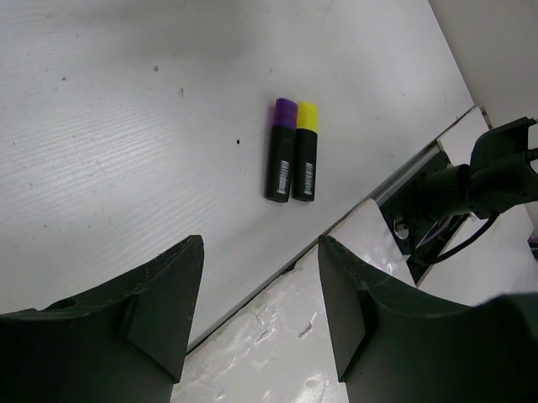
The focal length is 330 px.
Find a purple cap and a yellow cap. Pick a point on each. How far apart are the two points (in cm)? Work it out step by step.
Purple cap: pixel (285, 113), depth: about 32.7 cm
Yellow cap: pixel (308, 116), depth: about 34.2 cm
Gap in the image plane: about 2.4 cm
Depth gap = 34.2 - 32.7 = 1.5 cm
Total distance = sqrt(gap in the image plane^2 + depth gap^2) = sqrt(2.4^2 + 1.5^2) = 2.8 cm
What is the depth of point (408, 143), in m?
0.47
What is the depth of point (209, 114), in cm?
29.7
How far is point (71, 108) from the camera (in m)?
0.23
